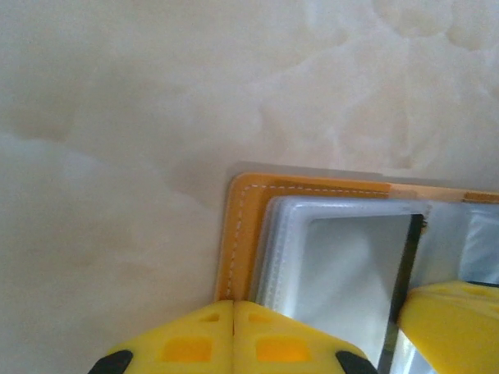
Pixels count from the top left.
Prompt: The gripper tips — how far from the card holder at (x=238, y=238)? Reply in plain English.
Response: Approximately 2.4 cm.

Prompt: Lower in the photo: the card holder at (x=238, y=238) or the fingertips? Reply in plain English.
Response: The fingertips are lower in the photo.

